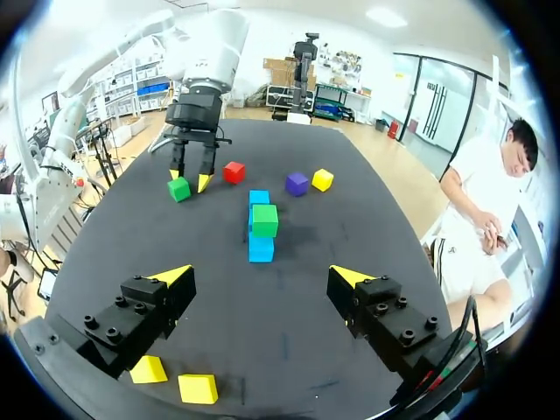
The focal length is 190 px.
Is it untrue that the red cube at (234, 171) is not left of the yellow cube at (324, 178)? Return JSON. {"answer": "yes"}
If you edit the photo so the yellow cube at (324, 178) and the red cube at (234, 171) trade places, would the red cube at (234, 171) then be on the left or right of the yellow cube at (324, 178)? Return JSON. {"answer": "right"}
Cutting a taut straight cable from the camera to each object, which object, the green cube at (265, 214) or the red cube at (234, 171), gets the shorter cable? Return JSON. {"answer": "the green cube"}
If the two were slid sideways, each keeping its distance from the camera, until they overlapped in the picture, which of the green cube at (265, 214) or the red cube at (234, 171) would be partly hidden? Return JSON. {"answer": "the red cube"}
